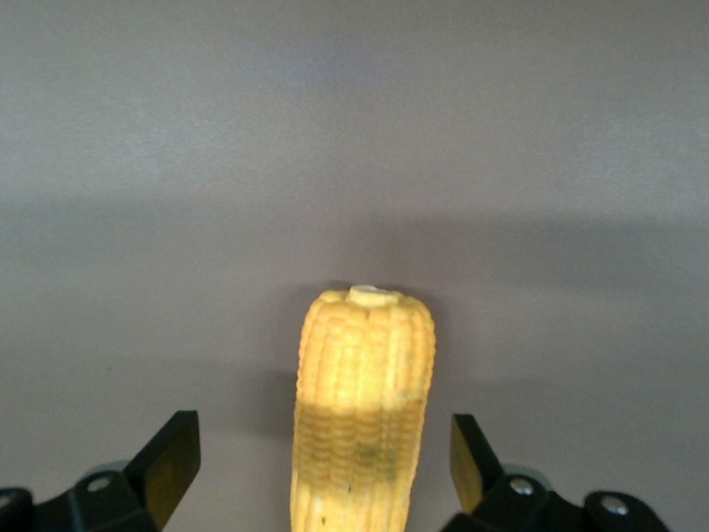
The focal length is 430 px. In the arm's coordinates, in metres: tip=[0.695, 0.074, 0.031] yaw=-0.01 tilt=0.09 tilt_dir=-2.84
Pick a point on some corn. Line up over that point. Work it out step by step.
Corn: at (360, 388)
Going straight down, the gripper lands at: (329, 423)
Error right in the picture ~ 0.013 m
Error up in the picture ~ 0.019 m
Picture right, in the arm's axes = (cos(yaw), sin(yaw)) = (cos(-0.01), sin(-0.01)) = (1.000, -0.010)
Picture up, in the arm's axes = (-sin(yaw), cos(yaw)) = (0.010, 1.000)
Move = error right * picture right + error up * picture up = 0.013 * (1.000, -0.010) + 0.019 * (0.010, 1.000) = (0.013, 0.019) m
New position = tip + move = (0.695, 0.074) + (0.013, 0.019) = (0.708, 0.093) m
Distance to move = sqrt(0.013**2 + 0.019**2) = 0.023 m
Lined up before moving (within 0.02 m)? 0.023 >= 0.02, so no
